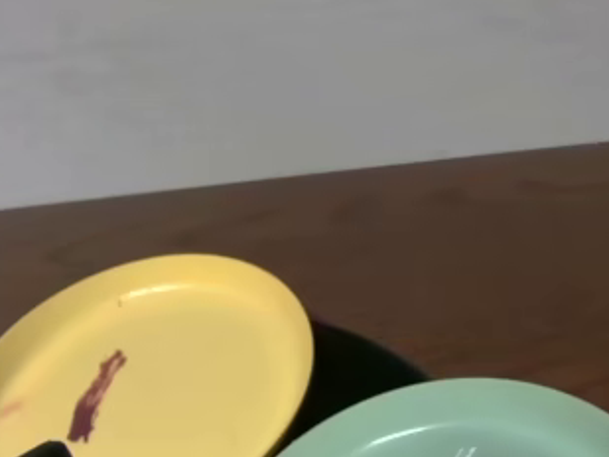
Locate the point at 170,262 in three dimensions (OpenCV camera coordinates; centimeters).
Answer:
(-8.3, 2.2, 41.4)

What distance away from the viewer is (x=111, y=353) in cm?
38.0

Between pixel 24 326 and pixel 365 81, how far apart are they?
339 mm

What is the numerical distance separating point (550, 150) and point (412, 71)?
0.156m

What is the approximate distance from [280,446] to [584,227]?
0.961 ft

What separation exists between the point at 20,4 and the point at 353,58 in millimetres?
276

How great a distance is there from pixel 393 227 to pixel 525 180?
5.39 inches

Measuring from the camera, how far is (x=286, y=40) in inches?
21.94

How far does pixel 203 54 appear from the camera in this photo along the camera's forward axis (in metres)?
0.566

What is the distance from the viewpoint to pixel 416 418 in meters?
0.286

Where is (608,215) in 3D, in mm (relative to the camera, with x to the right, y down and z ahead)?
(235, -10, 473)

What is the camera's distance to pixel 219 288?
0.401 meters

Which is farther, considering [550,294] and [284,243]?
[284,243]

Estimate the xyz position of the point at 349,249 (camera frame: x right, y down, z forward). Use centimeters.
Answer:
(3.6, 1.6, 48.7)

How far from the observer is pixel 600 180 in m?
0.528

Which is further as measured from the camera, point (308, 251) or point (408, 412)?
point (308, 251)

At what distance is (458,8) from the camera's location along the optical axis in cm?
53.8

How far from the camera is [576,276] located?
41.2 cm

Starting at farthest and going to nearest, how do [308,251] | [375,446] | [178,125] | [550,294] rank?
[178,125], [308,251], [550,294], [375,446]

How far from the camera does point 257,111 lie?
0.587 meters

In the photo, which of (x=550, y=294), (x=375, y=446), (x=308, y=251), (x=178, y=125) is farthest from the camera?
(x=178, y=125)

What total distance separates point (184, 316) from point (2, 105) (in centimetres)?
32.1

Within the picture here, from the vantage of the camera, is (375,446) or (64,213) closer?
(375,446)
